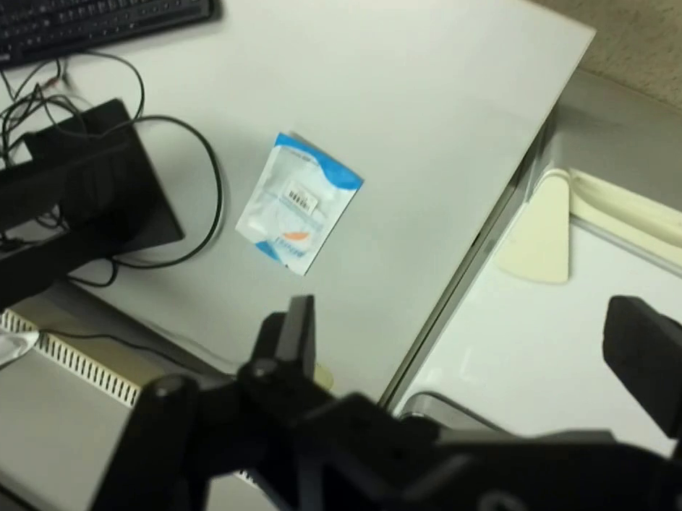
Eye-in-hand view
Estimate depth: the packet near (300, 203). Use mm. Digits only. 847
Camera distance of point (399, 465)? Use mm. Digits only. 81
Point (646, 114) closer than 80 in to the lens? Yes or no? yes
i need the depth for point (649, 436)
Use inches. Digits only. 22.3
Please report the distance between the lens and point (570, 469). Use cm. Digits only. 8.8
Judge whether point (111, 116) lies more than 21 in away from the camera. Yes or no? yes
